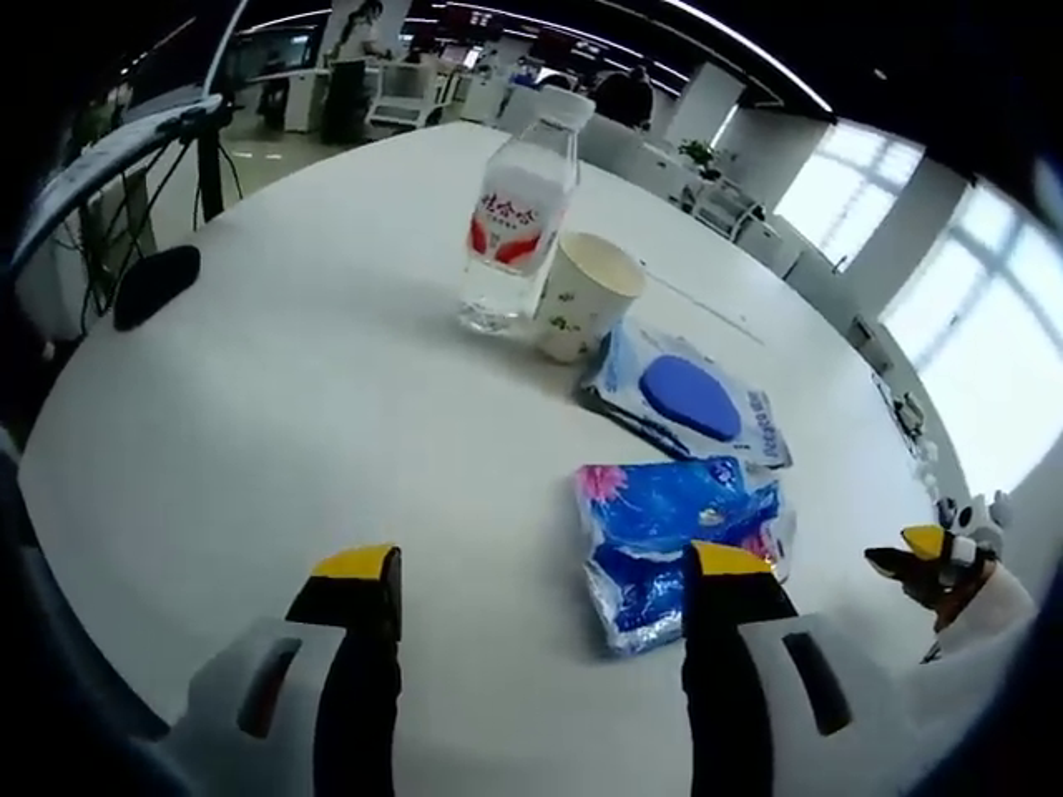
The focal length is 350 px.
The breadth of the paper cup is about 6 centimeters.
Looking at the blue printed packet at (x=607, y=389) and the blue tissue pack at (x=640, y=510), the one further back is the blue printed packet.
In camera coordinates, the paper cup has a depth of 20 centimeters.
